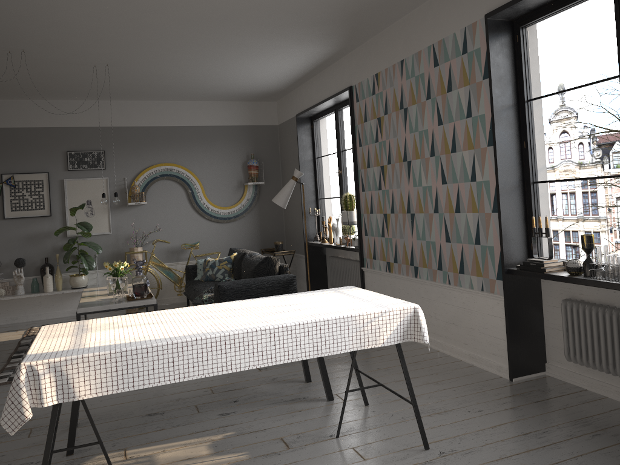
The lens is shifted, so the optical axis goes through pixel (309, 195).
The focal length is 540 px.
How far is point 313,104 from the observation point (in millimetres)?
7120

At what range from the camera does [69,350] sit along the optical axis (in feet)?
7.64

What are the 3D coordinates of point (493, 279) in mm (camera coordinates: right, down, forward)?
(1358, 619, 3971)

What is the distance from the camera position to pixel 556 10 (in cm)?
353

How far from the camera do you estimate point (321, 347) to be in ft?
8.56

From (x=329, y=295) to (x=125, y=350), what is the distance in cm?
133

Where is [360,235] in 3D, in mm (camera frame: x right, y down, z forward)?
(563, 438, 5962)

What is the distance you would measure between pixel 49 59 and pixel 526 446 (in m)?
5.42

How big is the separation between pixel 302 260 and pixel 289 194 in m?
2.69

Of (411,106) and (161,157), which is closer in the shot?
(411,106)

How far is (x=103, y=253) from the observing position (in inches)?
299

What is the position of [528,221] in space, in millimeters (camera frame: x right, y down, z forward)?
(1583, 184, 3873)

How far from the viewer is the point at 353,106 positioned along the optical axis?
5984mm

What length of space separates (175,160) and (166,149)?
206mm

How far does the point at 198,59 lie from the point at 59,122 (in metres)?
2.79

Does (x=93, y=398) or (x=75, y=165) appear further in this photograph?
(x=75, y=165)

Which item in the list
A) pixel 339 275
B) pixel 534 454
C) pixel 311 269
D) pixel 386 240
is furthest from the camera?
pixel 311 269

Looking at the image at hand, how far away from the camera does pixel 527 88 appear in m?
3.84

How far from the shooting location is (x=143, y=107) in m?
7.85

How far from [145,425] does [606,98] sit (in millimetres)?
41898

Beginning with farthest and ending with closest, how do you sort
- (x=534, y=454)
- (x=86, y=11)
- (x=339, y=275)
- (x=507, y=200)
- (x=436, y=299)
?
1. (x=339, y=275)
2. (x=436, y=299)
3. (x=86, y=11)
4. (x=507, y=200)
5. (x=534, y=454)

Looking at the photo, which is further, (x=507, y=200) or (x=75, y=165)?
(x=75, y=165)

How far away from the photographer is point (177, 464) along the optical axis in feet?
9.44
